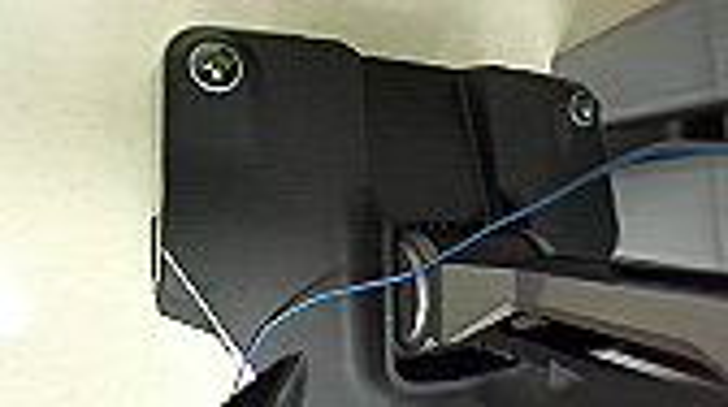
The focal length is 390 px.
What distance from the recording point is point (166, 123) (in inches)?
16.21

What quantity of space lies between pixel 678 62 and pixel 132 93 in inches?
38.68

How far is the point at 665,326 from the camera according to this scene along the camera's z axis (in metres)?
0.217

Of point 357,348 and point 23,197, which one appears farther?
point 23,197

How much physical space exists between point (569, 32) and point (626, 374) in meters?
1.046

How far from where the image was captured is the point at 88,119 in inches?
24.91

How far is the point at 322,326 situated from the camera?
42.1 cm

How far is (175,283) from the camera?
399mm

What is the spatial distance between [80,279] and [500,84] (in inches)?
28.09

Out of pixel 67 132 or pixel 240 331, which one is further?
pixel 67 132

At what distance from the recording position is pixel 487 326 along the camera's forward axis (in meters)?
0.348

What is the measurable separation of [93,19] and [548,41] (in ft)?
3.245

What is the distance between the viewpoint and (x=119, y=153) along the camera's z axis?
25.39 inches

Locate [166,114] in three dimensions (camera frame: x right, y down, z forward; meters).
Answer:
(-0.207, -0.093, 0.412)

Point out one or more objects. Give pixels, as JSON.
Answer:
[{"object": "thin blue wire", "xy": [457, 244]}]

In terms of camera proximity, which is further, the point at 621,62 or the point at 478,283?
the point at 621,62

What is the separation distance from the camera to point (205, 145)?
42.2cm

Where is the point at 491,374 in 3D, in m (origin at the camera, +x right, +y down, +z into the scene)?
(0.149, 0.200, 0.460)
